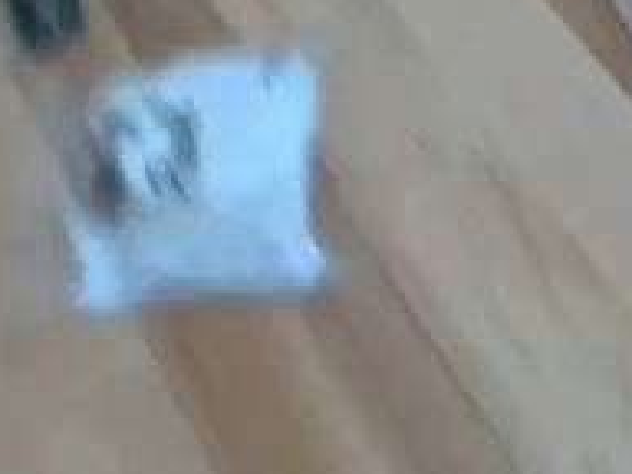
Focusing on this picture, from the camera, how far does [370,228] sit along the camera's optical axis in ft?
1.147

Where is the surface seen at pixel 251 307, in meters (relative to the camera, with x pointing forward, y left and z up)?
(0.338, 0.021, -0.023)

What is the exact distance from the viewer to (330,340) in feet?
1.086

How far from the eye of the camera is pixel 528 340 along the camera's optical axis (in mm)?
326

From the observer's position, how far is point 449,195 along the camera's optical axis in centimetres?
35.3

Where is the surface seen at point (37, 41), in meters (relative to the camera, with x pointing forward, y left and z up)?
(0.399, 0.105, 0.073)

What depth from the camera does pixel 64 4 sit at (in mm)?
406

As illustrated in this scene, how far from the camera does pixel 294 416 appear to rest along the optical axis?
1.048 ft

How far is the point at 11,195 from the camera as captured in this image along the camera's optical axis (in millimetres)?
367

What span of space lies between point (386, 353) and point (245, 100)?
0.306 feet

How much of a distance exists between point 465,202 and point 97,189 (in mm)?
120

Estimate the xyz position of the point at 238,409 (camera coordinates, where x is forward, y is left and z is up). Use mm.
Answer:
(321, 24, -53)

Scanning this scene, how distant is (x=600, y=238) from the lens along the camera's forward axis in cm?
34.2

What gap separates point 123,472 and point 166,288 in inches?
2.46

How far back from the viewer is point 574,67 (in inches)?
14.72
